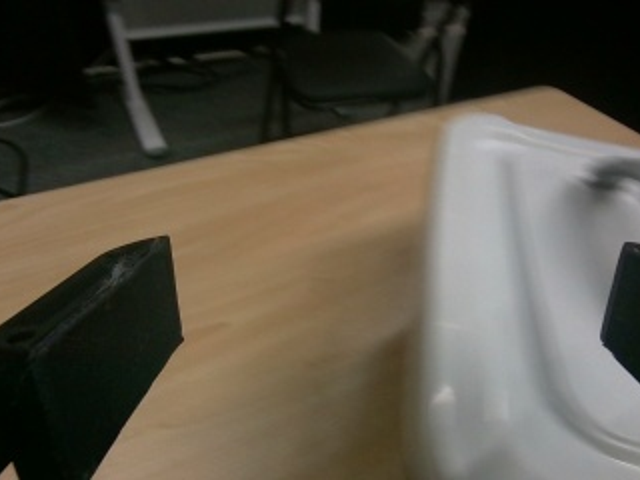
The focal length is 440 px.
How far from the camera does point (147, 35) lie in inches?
63.33

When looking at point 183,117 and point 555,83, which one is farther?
point 183,117

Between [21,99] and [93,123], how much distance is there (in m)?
0.335

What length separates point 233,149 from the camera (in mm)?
1575

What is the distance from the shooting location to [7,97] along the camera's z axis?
1.696 meters

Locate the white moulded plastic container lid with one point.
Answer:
(545,301)

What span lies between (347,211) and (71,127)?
157.9cm

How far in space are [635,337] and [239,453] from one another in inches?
8.57

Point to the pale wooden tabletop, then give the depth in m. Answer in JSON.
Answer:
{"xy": [257, 241], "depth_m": 0.360}

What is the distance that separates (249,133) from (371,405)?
150.8 cm

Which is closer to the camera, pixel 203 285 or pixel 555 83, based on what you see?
pixel 203 285

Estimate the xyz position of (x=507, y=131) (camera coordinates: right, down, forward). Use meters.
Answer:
(0.108, -0.063, 0.243)

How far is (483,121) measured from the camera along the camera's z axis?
24.6 centimetres

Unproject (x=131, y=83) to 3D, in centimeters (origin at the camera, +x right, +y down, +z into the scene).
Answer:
(-69.6, -58.2, 165.4)

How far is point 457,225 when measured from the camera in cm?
18.7

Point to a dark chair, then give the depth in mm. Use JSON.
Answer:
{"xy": [347, 61], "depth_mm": 1108}

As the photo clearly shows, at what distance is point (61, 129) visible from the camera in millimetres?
1603

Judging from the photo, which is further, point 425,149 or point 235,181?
point 425,149

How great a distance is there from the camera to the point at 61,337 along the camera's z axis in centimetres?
6.0

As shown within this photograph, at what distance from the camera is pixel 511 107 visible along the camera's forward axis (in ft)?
1.850
